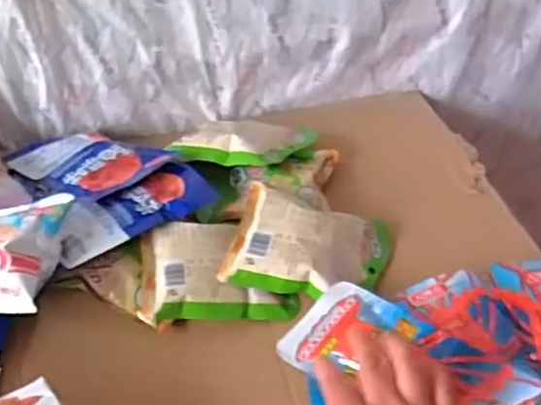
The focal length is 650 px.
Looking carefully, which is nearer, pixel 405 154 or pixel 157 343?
pixel 157 343

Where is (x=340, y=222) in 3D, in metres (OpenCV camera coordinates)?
(0.070, 0.020, 0.641)

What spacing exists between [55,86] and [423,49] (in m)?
0.443

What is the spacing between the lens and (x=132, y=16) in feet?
2.380

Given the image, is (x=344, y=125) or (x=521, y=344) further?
(x=344, y=125)

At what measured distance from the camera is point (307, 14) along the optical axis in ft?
2.514

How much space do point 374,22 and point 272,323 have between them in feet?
1.286

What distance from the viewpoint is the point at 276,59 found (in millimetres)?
793

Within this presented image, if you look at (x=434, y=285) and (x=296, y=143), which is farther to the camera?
(x=296, y=143)

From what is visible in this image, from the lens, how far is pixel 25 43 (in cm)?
70.7

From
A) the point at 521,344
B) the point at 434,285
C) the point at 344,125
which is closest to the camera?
the point at 521,344

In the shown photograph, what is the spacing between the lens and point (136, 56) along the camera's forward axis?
2.466 ft

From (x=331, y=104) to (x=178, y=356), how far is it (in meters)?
0.420

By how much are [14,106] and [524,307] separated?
0.577 metres

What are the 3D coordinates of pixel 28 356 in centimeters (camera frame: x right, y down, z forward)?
(-20.9, 13.4, 56.8)

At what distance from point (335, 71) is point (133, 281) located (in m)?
0.381

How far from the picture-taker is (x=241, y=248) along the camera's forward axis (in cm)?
61.1

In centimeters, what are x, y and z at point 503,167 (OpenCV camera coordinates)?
(36.1, -5.4, 100.0)

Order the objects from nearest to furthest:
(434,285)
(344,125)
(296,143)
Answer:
(434,285)
(296,143)
(344,125)

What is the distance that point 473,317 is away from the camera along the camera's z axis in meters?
0.551

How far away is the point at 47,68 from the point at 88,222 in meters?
0.208

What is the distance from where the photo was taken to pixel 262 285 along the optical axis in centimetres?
59.7

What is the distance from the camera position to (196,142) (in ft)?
2.392
